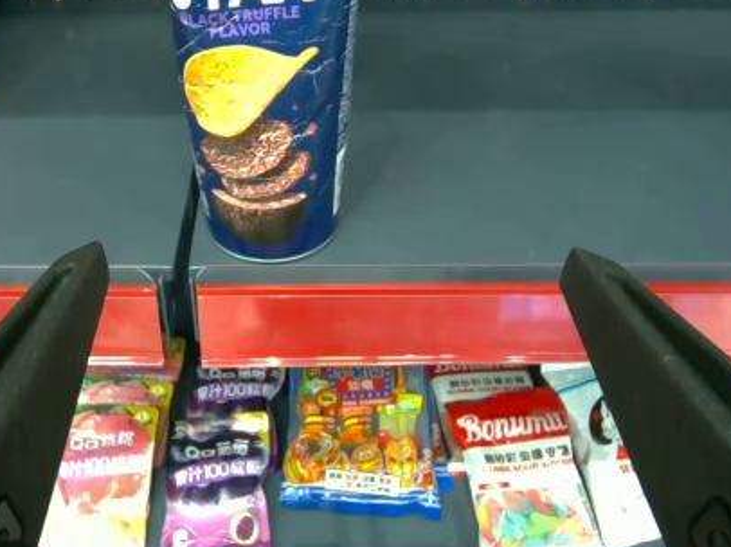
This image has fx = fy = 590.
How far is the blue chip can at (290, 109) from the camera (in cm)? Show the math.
Real size ≈ 6.5 cm
Edge pixels: (186, 109), (348, 109)
Size in pixels = 348 - 186 = 162 px
Distance from the camera = focal length · real size / size in pixels = 590 · 6.5 / 162 = 23.7 cm
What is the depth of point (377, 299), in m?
0.268
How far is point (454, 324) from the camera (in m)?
0.273
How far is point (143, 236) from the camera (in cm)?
29.8
